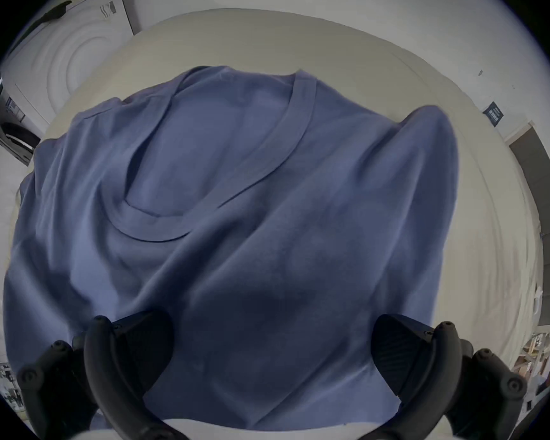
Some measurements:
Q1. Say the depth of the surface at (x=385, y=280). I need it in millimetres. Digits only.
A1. 81

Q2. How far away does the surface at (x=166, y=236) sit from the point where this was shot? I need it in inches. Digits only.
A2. 3.4

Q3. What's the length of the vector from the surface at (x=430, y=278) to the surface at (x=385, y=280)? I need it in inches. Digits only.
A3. 1.3

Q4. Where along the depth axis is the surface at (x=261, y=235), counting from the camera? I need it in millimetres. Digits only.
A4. 81

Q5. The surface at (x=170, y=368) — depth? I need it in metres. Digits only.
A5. 0.062

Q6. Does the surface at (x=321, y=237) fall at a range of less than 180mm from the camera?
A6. yes

